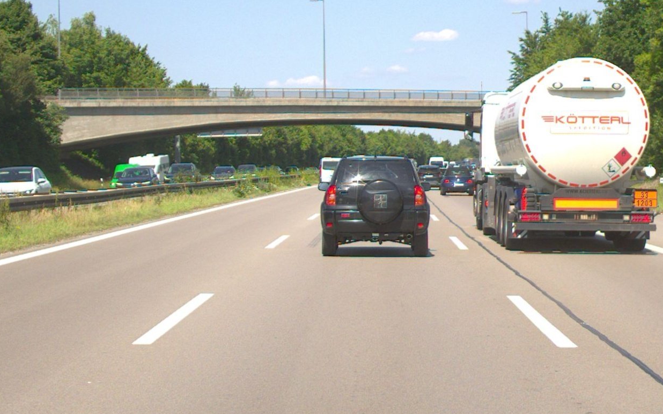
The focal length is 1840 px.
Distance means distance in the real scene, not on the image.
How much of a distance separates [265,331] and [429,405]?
5095 millimetres

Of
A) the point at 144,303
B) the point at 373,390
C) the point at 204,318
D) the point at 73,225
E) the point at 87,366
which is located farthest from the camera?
the point at 73,225

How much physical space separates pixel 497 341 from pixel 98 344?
11.1 ft

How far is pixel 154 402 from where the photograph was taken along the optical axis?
11620 millimetres

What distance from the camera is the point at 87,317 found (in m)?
17.9

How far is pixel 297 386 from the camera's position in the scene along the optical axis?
12596 millimetres

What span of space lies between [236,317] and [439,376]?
5112 mm

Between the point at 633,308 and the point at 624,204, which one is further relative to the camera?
the point at 624,204

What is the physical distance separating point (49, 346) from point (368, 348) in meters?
2.61

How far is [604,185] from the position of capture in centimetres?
3088

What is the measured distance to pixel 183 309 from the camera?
18698 mm

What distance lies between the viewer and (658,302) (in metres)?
20.6

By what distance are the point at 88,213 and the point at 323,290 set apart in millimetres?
21850

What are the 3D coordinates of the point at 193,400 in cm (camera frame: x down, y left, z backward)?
(123, 88, -1178)

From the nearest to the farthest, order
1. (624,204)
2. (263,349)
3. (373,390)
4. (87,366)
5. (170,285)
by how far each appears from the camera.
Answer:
(373,390)
(87,366)
(263,349)
(170,285)
(624,204)

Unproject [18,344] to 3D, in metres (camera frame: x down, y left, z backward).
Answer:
(1.12, 2.57, -15.24)

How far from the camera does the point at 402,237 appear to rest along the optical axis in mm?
28469

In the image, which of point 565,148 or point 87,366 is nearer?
point 87,366

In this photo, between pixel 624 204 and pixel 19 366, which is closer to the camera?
pixel 19 366

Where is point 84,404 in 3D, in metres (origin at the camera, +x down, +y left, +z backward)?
(1.22, 1.54, -11.57)

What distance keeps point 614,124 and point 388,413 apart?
19.9m

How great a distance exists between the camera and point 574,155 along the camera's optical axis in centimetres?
3067

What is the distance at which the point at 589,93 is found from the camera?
100ft
